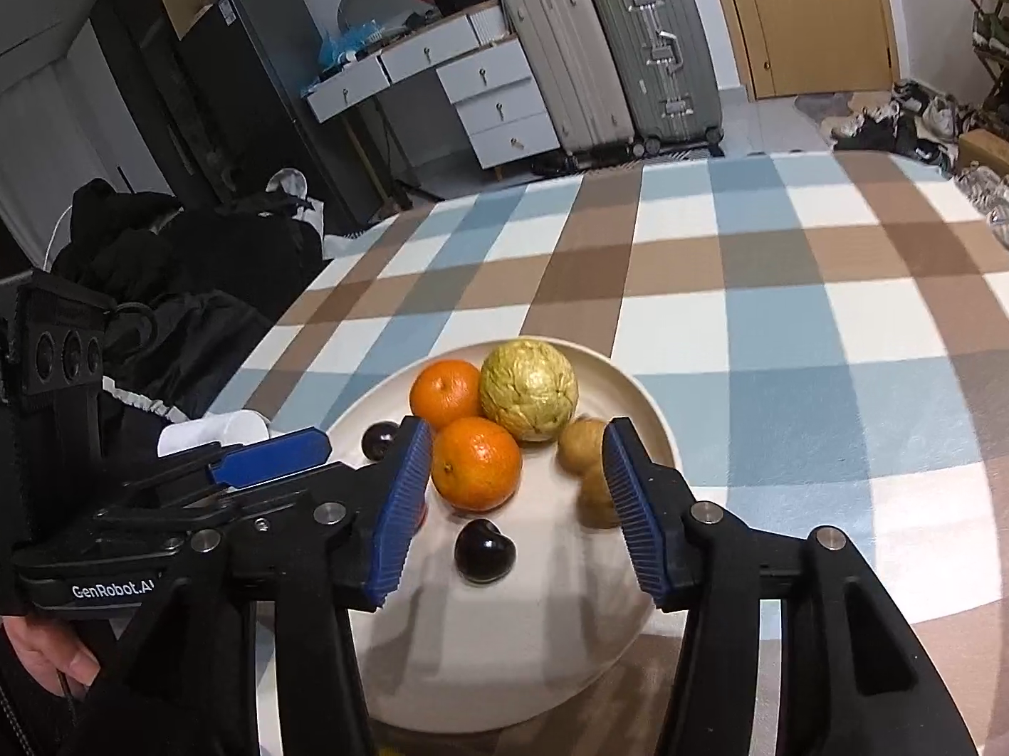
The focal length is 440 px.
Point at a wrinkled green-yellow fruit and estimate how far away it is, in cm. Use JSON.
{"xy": [529, 391], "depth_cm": 19.0}
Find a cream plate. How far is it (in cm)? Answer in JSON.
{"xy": [497, 657], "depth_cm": 13.8}
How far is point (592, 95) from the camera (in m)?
1.524
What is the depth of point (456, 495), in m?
0.179
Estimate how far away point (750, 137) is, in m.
1.498
